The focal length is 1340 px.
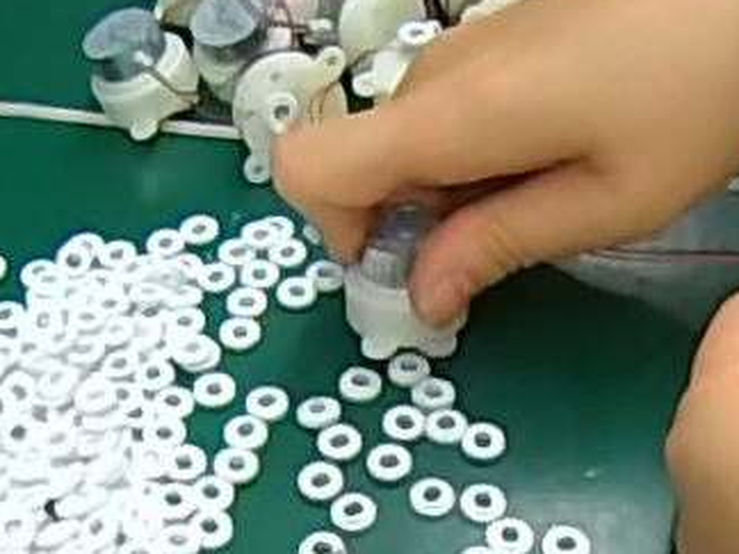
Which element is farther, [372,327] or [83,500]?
[372,327]

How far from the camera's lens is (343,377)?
0.344m

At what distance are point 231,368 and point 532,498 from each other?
0.085 meters

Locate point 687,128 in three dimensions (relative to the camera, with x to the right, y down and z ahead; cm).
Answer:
(7.0, -3.3, 30.3)

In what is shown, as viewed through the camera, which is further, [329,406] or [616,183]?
[329,406]

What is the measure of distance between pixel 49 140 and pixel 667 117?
20.4 centimetres

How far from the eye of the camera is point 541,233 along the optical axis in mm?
319

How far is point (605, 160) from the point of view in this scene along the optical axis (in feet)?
1.003

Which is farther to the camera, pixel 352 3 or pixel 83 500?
pixel 352 3

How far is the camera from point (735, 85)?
0.990 feet

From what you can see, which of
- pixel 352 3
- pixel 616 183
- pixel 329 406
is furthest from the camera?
pixel 352 3

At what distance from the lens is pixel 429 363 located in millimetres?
347

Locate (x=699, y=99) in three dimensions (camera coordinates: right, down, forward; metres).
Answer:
(0.072, -0.039, 0.302)

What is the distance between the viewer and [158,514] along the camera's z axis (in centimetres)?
31.2

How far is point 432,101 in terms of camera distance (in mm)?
311

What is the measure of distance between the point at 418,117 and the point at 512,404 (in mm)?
79

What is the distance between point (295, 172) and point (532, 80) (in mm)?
57

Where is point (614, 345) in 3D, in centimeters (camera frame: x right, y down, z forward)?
(6.5, 1.8, 36.2)

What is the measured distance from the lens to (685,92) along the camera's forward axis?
302mm

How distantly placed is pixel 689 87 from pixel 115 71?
0.181 m

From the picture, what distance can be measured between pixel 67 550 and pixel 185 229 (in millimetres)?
112

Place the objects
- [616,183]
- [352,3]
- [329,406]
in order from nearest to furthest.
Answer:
1. [616,183]
2. [329,406]
3. [352,3]

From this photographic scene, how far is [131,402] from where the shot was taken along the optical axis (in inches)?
13.30
